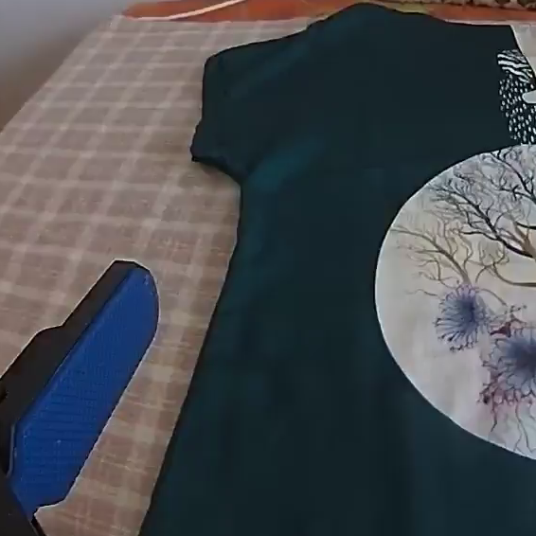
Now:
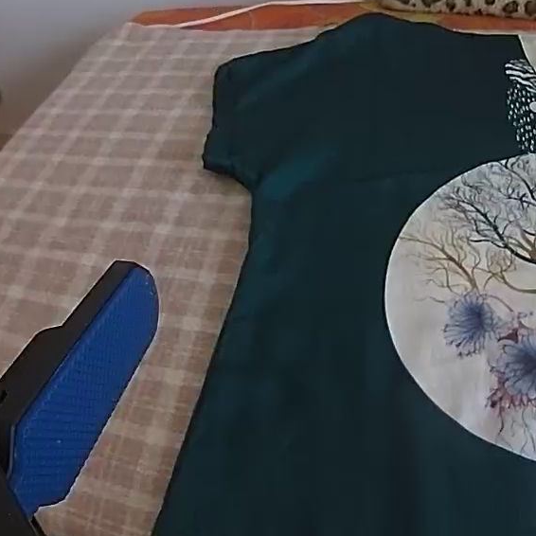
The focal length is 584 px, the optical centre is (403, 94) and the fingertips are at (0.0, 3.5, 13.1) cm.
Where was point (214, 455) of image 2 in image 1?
[202, 453]
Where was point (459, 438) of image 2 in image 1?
[452, 435]
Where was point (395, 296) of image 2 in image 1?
[386, 290]
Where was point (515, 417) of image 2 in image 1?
[508, 413]
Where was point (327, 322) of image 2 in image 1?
[316, 316]
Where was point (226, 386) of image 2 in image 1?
[214, 383]
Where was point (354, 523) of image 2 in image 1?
[345, 522]
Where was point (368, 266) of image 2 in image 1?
[358, 259]
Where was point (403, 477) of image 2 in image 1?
[395, 475]
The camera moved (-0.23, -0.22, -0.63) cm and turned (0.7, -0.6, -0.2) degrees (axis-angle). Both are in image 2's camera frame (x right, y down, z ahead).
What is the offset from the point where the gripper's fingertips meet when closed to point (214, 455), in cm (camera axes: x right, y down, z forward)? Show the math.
Same point in image 1: (202, 453)
Lens distortion: too large to triangulate
Depth by eye ≈ 24.9 cm
Right of the camera ≈ -9.8 cm
Down from the camera ≈ 18.7 cm
Offset = (right, down, depth) − fingertips = (-9.8, 18.7, 24.9) − (0.0, 3.5, 13.1) = (-9.8, 15.2, 11.8) cm
If I closed now, would that point be between the fingertips? no
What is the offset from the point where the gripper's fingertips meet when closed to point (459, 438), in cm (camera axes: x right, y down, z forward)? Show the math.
Same point in image 1: (452, 435)
Lens distortion: too large to triangulate
Depth by eye ≈ 26.3 cm
Right of the camera ≈ 2.9 cm
Down from the camera ≈ 17.8 cm
Offset = (right, down, depth) − fingertips = (2.9, 17.8, 26.3) − (0.0, 3.5, 13.1) = (2.9, 14.3, 13.2) cm
If I closed now, would that point be between the fingertips? no
